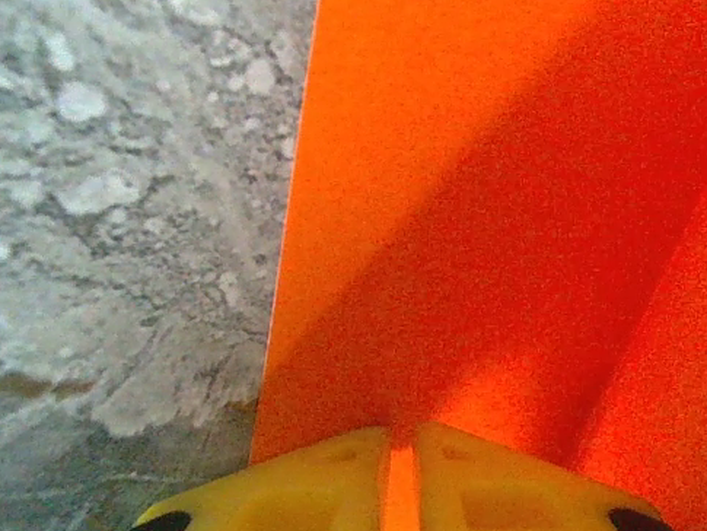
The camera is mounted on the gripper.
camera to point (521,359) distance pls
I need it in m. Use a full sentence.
The camera is separated from point (521,359) by 0.082 m.
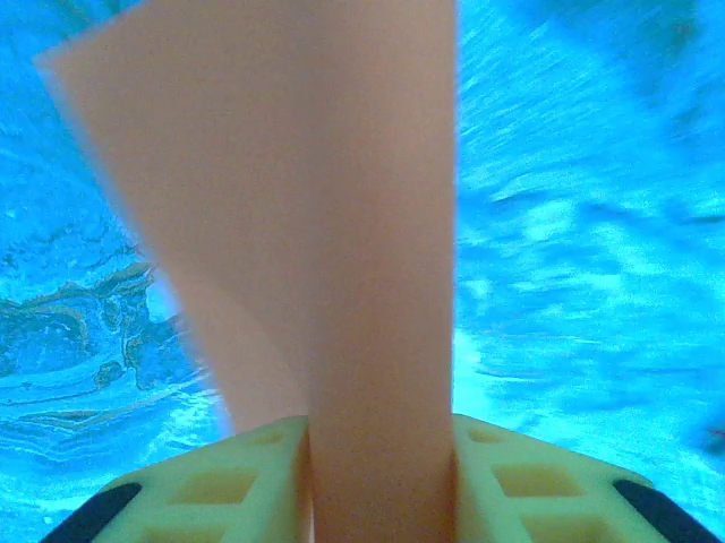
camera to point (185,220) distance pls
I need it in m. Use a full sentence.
The camera is separated from point (185,220) by 0.132 m.
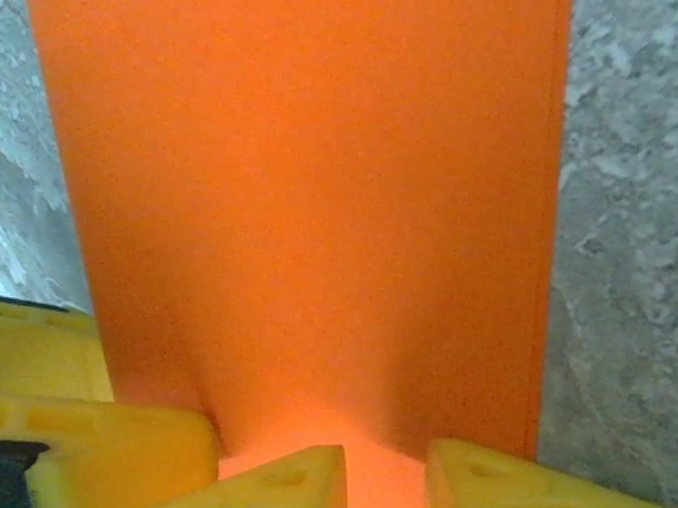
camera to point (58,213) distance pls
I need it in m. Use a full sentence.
The camera is separated from point (58,213) by 0.177 m.
